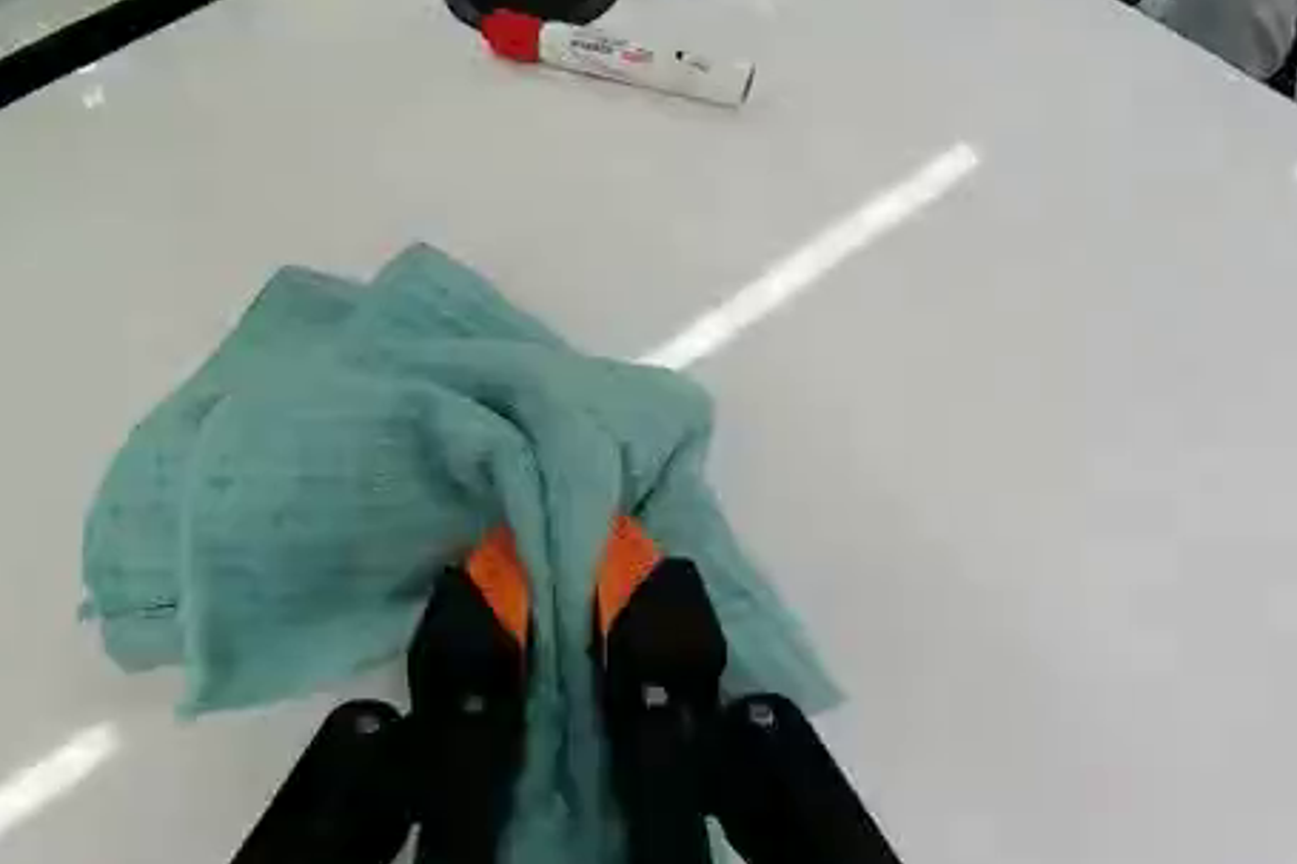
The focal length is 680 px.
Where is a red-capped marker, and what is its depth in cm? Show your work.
Pixel: (523, 38)
Endpoints: (484, 29), (748, 88)
Size in the image = √((748 − 484)² + (88 − 29)²) = 271 px
True size ≈ 12.0 cm
Distance = focal length × true size / size in the image = 680 × 12.0 / 271 = 30.1 cm
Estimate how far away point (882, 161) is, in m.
0.270
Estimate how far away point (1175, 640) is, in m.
0.190
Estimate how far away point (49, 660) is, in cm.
20.8
